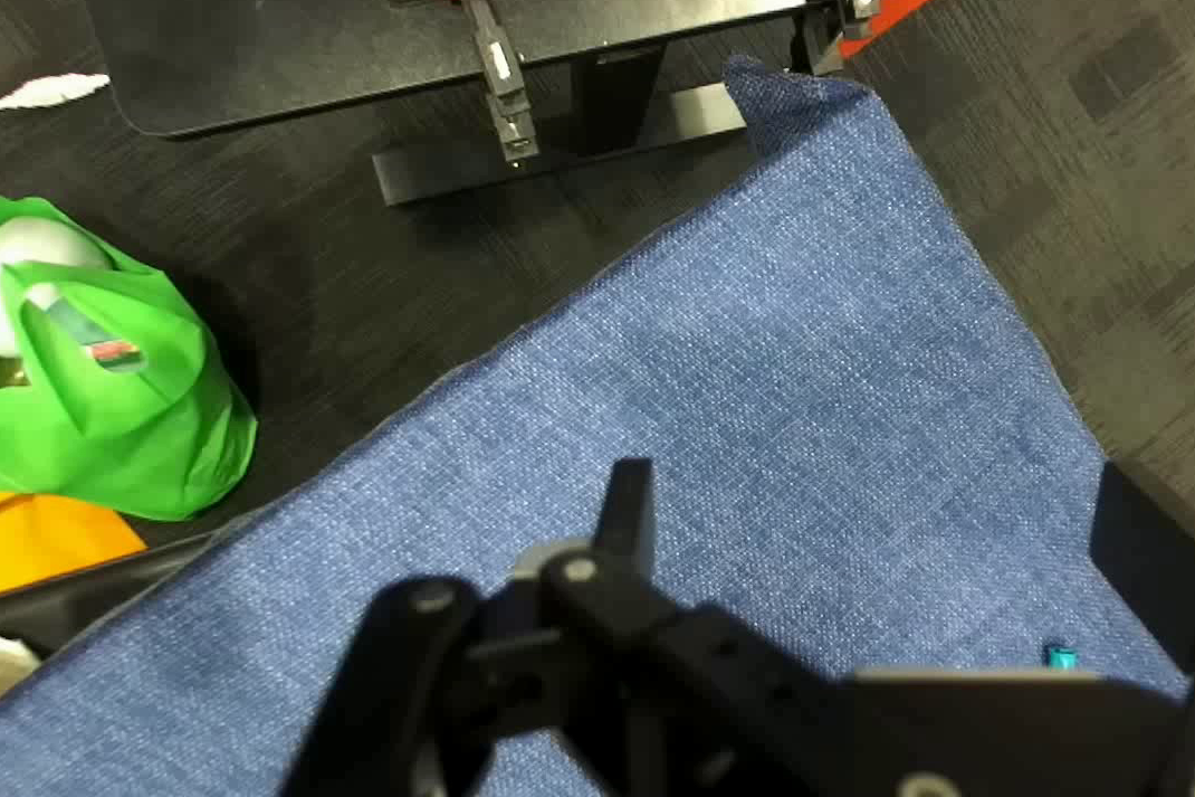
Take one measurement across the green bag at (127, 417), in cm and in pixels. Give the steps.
True span ~ 31.1 cm
Endpoints: (127, 255), (127, 514)
Span in pixels = 514 - 255 = 259 px
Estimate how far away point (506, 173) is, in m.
1.125
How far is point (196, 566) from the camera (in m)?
0.467
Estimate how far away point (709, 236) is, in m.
0.500
